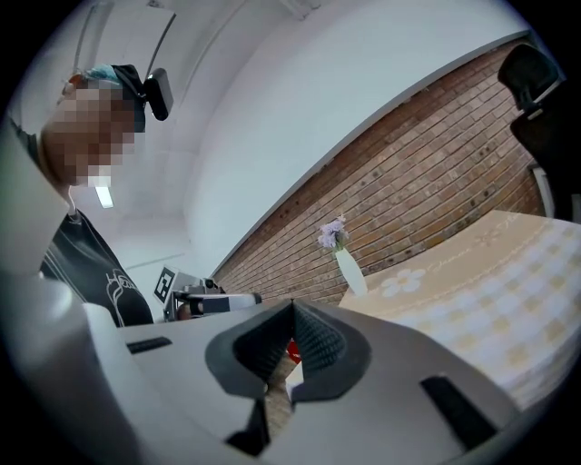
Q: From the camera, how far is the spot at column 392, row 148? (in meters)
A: That's 0.586m.
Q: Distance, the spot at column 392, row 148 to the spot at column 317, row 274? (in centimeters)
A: Estimated: 97.5cm.
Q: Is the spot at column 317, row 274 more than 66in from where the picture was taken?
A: No.
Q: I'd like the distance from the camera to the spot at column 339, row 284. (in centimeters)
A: It's roughly 92.5cm from the lens.
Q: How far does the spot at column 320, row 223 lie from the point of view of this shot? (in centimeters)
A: I'd estimate 94.2cm.
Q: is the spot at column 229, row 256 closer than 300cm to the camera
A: Yes.
